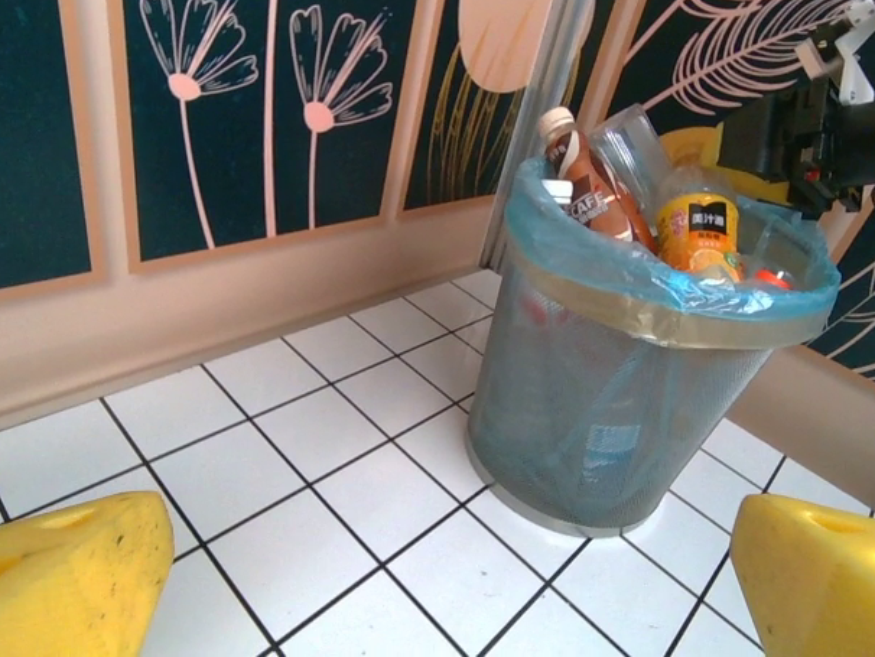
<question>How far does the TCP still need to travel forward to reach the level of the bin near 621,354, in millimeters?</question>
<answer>approximately 287 mm</answer>
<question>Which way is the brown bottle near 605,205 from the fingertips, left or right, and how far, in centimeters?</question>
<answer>13.3 cm right</answer>
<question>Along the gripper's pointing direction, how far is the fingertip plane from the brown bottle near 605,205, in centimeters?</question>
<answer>approximately 40.3 cm</answer>
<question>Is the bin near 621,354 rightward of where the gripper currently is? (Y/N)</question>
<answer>Y</answer>
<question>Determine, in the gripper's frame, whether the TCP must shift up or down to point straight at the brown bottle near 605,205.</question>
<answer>down</answer>
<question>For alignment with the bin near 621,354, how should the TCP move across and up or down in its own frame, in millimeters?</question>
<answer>125 mm right and 136 mm down</answer>
